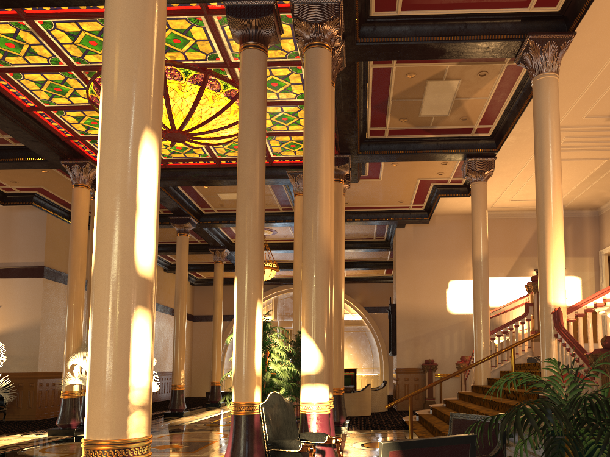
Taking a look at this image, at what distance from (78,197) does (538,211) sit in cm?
955

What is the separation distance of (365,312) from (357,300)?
0.86 metres

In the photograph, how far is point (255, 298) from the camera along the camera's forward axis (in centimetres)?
643

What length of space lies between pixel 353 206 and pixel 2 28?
9.81 metres

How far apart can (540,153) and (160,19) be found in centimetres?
565

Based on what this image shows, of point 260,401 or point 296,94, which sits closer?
point 260,401

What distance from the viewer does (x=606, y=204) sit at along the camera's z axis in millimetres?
16007

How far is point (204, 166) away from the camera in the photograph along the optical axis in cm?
1326

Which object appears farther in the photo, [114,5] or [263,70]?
[263,70]

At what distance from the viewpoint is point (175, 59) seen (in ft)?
29.9

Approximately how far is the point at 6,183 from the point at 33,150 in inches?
140

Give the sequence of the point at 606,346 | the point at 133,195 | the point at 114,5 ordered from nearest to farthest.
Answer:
the point at 133,195
the point at 114,5
the point at 606,346

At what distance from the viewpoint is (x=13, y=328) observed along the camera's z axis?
15.4 metres

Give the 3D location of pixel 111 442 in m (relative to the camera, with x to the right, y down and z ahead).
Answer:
(-1.02, 1.14, 2.78)

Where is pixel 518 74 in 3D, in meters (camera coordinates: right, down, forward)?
(3.57, -2.56, 9.22)

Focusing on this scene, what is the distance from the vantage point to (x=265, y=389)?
23.3ft

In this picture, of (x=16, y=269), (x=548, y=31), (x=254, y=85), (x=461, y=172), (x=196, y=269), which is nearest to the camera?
(x=254, y=85)

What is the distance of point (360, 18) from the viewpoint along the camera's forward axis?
7.84 metres

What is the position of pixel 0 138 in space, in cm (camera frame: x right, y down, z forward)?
(-636, -179, 1217)

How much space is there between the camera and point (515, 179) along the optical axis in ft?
46.3

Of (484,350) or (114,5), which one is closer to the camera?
(114,5)

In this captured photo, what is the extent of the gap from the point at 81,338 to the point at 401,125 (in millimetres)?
8030

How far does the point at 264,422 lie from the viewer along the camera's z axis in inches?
176
